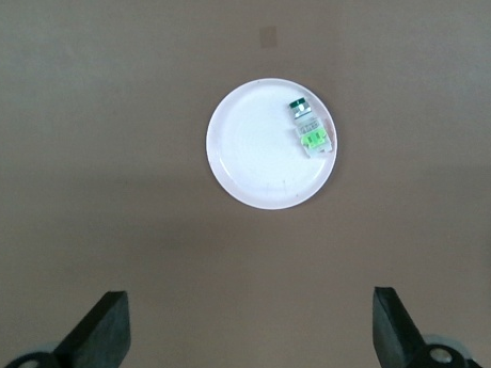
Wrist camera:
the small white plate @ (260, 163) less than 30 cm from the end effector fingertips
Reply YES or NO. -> NO.
